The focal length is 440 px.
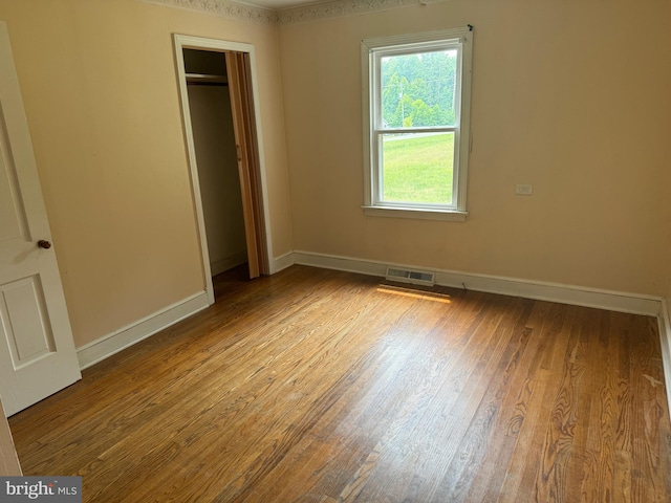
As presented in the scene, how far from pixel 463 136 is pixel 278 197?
6.53ft

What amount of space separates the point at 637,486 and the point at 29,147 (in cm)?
344

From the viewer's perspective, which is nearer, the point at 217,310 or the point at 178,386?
the point at 178,386

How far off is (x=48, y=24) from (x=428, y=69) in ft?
9.14

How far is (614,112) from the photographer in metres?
3.22

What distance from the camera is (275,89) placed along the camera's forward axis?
4.48 meters

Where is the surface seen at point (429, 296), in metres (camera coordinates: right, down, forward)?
(0.85, 0.40, 3.99)

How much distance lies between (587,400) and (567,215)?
64.7 inches

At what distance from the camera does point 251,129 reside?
4293 millimetres

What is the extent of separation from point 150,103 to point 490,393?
3035mm

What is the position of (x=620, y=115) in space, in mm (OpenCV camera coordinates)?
(2068, -986, 3211)

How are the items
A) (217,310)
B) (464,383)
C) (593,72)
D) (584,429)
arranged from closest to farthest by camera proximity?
1. (584,429)
2. (464,383)
3. (593,72)
4. (217,310)

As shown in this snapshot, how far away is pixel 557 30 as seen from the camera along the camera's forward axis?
10.7 ft

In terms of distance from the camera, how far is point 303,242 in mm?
4977

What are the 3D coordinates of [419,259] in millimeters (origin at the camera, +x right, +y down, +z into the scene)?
(825, 77, 4320)

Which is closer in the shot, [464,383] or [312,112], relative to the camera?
[464,383]

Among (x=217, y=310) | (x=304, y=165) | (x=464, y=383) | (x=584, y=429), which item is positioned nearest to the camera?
(x=584, y=429)

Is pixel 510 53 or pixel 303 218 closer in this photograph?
pixel 510 53

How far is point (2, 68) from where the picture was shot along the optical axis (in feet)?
7.59

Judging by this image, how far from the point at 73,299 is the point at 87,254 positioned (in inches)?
12.0

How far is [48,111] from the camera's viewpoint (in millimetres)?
2639

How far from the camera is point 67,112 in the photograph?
274cm

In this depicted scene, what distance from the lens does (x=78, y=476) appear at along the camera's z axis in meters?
2.07
